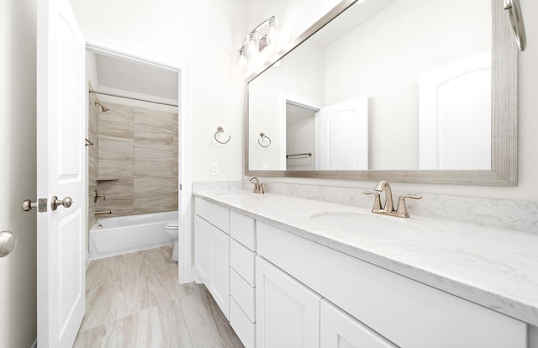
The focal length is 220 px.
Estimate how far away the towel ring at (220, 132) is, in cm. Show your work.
Edges: (216, 128), (230, 141)
True size ≈ 17.5 cm
Apparent size = √((230 - 216)² + (141 - 128)²) = 19 px
Distance from the camera = focal length × true size / apparent size = 220 × 17.5 / 19 = 202.6 cm
